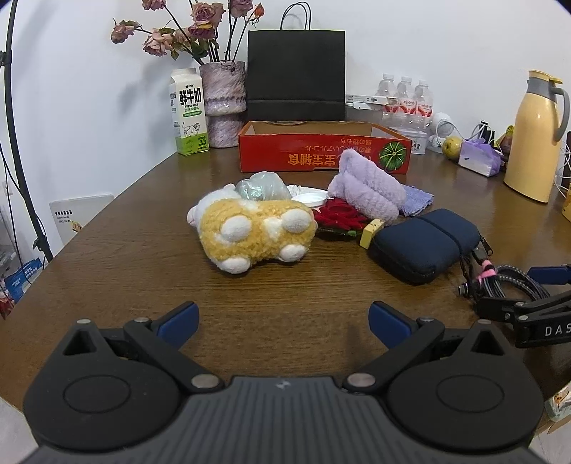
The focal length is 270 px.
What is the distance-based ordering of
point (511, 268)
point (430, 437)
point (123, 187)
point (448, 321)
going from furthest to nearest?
point (123, 187) → point (511, 268) → point (448, 321) → point (430, 437)

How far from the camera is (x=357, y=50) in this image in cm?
63.1

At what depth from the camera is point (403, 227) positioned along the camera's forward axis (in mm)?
243

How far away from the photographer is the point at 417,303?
19.3 cm

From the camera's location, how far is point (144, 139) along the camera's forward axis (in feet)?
2.52

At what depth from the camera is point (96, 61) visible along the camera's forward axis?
0.60 m

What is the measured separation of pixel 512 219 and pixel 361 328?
1.228 feet

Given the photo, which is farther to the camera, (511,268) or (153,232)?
(153,232)

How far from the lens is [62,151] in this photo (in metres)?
0.76

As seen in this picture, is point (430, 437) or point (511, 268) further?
point (511, 268)

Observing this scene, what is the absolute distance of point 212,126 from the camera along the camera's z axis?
2.169 ft

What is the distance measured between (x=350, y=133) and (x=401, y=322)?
0.64 m

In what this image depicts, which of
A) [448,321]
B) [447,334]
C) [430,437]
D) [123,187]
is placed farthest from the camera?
[123,187]

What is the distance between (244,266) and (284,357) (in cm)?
8.6

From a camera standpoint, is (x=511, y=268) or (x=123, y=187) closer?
(x=511, y=268)

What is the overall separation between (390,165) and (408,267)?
328 mm

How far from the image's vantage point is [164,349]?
0.07m

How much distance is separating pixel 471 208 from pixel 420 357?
1.286ft

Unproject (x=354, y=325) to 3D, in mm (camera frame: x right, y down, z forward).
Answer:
(50, 63, 179)

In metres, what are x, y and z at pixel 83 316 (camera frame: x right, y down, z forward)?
(-0.177, 0.069, 0.178)

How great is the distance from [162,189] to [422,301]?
423 millimetres

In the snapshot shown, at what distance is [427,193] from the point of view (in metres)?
0.36

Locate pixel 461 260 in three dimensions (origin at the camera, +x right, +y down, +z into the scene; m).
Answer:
(0.174, 0.022, 0.218)
